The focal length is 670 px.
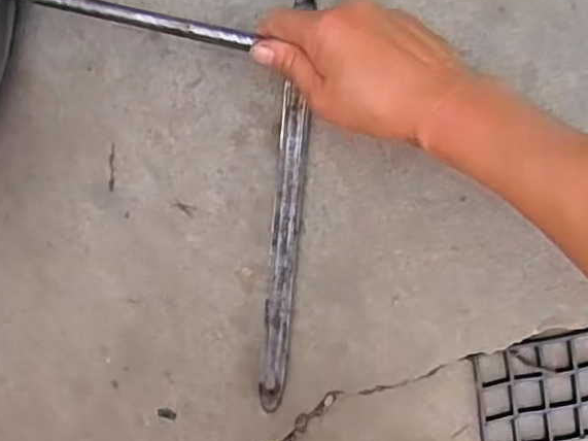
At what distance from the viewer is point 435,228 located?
461 mm

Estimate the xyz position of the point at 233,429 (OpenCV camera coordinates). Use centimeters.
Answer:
(-4.5, 15.5, 49.5)

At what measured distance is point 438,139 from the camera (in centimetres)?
34.9

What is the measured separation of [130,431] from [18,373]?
0.09 metres

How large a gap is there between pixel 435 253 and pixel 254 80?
17.2 cm

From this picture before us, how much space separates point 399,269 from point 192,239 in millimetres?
147

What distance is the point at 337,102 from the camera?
0.37 meters

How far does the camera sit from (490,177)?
1.115 ft

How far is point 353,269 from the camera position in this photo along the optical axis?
0.47 m

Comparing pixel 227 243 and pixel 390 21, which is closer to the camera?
pixel 390 21

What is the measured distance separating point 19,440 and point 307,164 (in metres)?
0.30

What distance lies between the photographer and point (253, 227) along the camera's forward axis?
18.38 inches

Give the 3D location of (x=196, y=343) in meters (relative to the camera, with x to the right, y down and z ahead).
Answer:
(-0.071, 0.090, 0.484)

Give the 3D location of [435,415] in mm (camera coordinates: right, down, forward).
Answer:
(105, 145, 497)

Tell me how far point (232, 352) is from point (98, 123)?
18.9cm

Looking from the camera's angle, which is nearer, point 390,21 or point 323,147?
point 390,21

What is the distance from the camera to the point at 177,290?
1.570ft

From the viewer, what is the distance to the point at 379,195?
46.0 centimetres

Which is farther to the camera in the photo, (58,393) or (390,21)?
(58,393)

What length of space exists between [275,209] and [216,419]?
164 mm

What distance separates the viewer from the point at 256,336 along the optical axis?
1.568 ft
